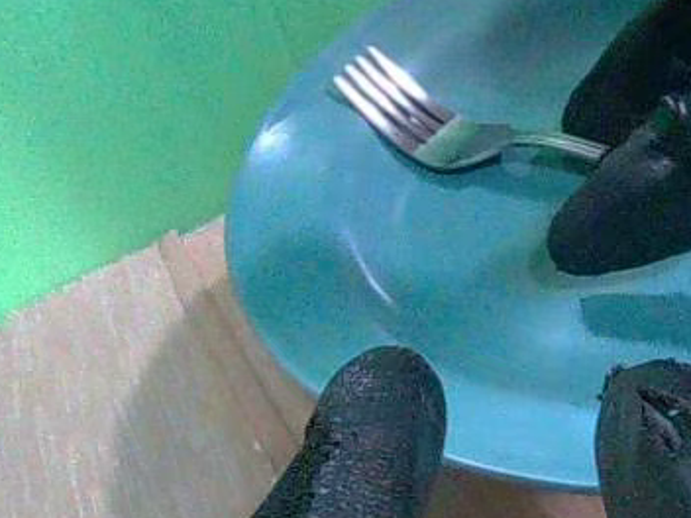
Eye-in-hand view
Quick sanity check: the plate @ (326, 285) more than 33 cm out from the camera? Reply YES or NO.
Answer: NO
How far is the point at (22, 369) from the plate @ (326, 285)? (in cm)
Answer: About 16.9 cm, straight-line.
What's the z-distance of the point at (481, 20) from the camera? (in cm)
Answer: 27.5 cm or so.
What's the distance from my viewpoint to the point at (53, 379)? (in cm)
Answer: The depth is 31.6 cm.
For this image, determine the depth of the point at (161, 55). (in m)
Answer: Its depth is about 0.327 m.
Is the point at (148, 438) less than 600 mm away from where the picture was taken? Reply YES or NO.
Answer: YES
